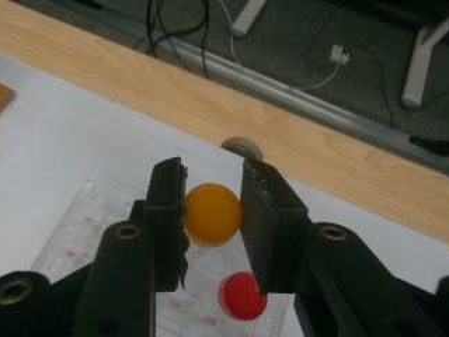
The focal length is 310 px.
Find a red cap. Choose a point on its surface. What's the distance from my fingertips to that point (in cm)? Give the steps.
Where the fingertips would meet: at (206, 185), depth ≈ 11.2 cm
Red cap: at (243, 304), depth ≈ 13.4 cm
Forward = object depth - fingertip depth = 13.4 - 11.2 = 2.2 cm
Right of the fingertips ≈ 1.8 cm
Down from the fingertips ≈ 5.4 cm
Distance = √(forward² + right² + down²) = √(2.2² + 1.8² + 5.4²) = 6.1 cm
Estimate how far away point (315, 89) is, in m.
1.201
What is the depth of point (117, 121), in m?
0.325
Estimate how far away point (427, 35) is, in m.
1.315
